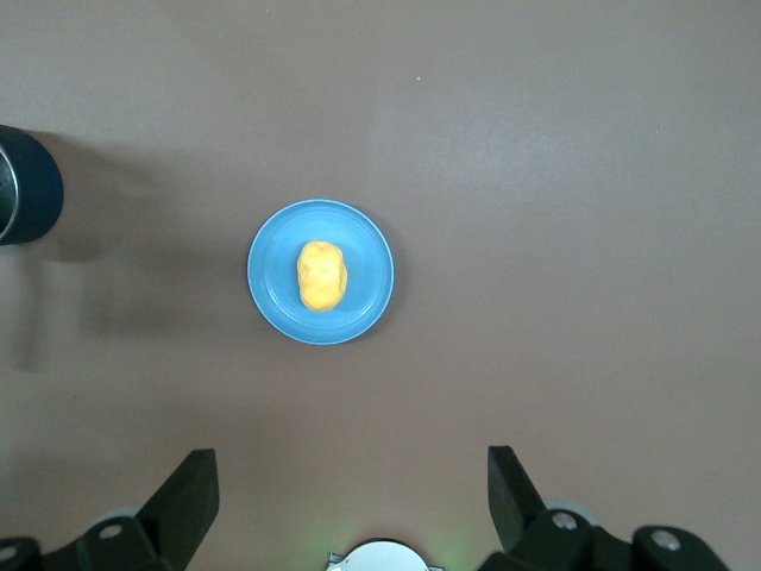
Input: If a camera held a short fixed distance away must tile images to capture a whole object, which of the plate seen at (337, 223) or the yellow potato seen at (324, 276) would need fewer tiles?
Output: the yellow potato
Input: Could the robot's hand more easily wrap fully around the yellow potato seen at (324, 276) than around the plate seen at (337, 223)?
Output: yes
